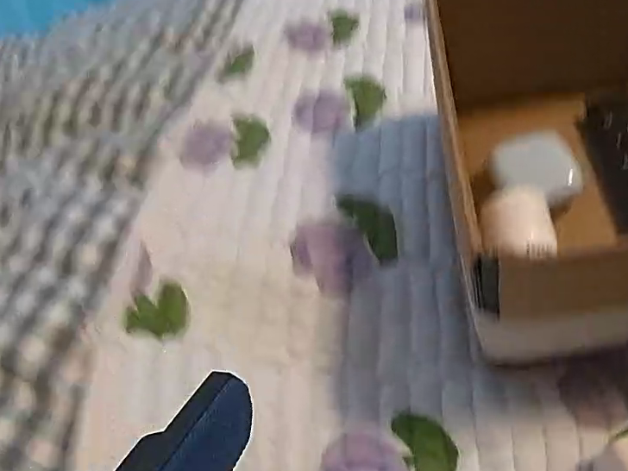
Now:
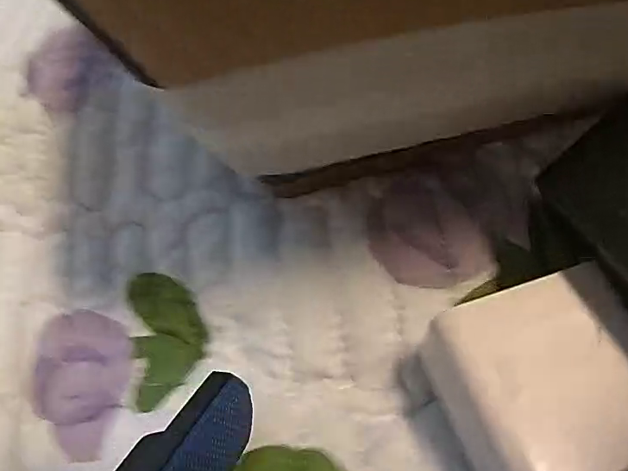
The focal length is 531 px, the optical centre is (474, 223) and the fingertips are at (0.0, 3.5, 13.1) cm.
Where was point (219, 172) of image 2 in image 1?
[460, 351]
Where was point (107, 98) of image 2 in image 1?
[371, 287]
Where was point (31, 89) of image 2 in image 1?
[303, 266]
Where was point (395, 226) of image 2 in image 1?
[576, 393]
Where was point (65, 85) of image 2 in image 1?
[335, 270]
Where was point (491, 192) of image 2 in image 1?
out of view
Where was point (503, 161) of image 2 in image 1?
out of view
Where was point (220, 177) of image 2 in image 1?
[460, 353]
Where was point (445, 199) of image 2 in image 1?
[603, 377]
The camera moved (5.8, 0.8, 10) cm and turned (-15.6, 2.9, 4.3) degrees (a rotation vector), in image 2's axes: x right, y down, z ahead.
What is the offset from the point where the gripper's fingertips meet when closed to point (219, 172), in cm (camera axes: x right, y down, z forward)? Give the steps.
In image 1: (460, 351)
Lens distortion: too large to triangulate
Depth ≈ 13.9 cm
Right of the camera ≈ -7.3 cm
Down from the camera ≈ -1.4 cm
From the fingertips = (right, down, depth) − fingertips = (-7.3, -1.4, 13.9) − (0.0, 3.5, 13.1) = (-7.3, -4.9, 0.8) cm
If I closed now, would that point be between the fingertips? no
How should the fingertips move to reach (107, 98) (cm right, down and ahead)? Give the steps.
In image 1: (371, 287)
Lens distortion: too large to triangulate
Depth ≈ 14.3 cm
Right of the camera ≈ -12.3 cm
Down from the camera ≈ -4.2 cm
From the fingertips = (right, down, depth) − fingertips = (-12.3, -4.2, 14.3) − (0.0, 3.5, 13.1) = (-12.3, -7.7, 1.2) cm
If I closed now, would that point be between the fingertips? no
